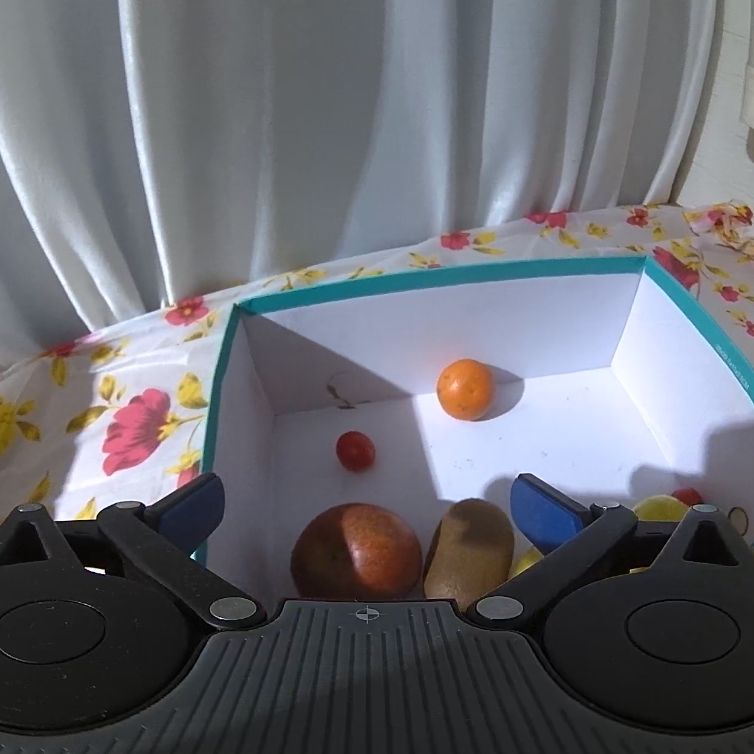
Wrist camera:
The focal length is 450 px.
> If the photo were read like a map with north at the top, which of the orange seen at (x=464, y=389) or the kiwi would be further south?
the kiwi
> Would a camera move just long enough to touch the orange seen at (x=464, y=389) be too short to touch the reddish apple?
no
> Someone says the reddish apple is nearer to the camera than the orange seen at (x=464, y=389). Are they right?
yes
